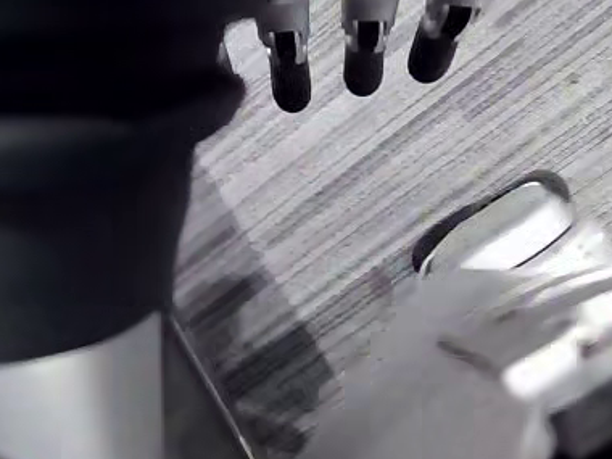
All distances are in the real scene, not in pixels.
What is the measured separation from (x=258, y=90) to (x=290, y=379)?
1.317 feet

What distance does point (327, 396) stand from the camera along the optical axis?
26.13 inches

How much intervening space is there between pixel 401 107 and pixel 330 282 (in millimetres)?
249

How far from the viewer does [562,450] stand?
12.4 centimetres

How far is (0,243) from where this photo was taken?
0.189 feet

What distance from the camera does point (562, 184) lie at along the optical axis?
0.586 metres

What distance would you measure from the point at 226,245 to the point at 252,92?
0.222m

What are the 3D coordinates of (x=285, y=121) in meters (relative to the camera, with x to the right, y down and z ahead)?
(-0.029, -0.151, 0.672)

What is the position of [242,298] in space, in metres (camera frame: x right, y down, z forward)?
(-0.090, 0.096, 0.696)

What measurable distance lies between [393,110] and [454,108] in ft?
0.251

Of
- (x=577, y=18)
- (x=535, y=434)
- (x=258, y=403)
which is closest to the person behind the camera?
(x=535, y=434)

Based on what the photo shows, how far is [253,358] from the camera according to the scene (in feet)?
2.270

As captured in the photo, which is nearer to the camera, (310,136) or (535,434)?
(535,434)

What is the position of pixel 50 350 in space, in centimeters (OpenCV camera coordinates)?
(-3.5, 1.6, 6.8)

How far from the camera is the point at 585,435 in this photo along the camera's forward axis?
0.403ft

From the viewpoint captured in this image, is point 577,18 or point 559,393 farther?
point 577,18

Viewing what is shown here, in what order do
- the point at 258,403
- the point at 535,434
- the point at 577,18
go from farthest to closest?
the point at 258,403, the point at 577,18, the point at 535,434

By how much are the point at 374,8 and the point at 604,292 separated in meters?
0.121

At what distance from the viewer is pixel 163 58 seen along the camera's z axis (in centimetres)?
5.2

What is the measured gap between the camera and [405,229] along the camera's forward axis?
63.1 cm

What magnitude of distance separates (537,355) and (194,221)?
0.618 metres

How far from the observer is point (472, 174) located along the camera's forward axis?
61.0 cm
